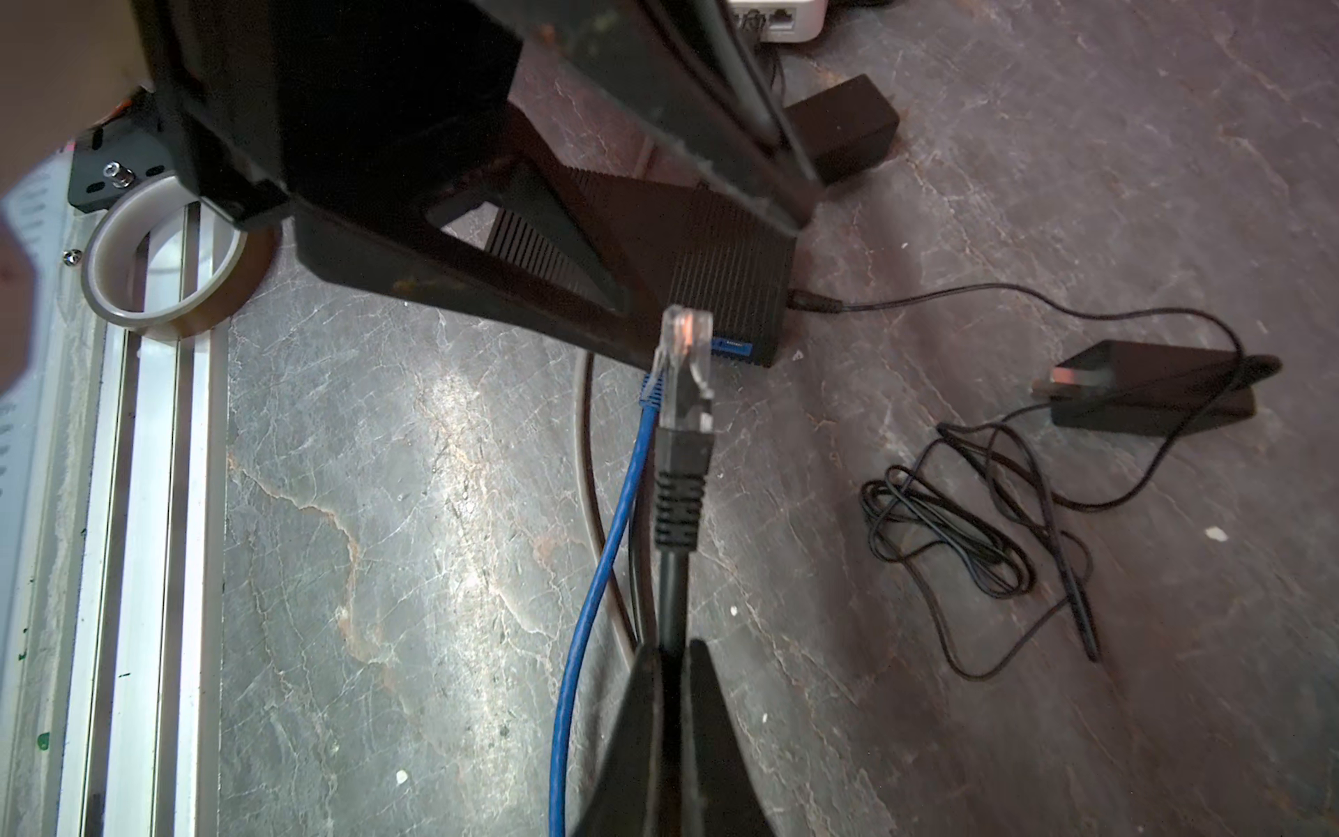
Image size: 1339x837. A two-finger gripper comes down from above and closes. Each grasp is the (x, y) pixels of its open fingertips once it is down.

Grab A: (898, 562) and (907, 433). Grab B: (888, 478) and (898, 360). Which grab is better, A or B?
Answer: A

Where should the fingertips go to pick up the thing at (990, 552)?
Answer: [[926, 559], [951, 482]]

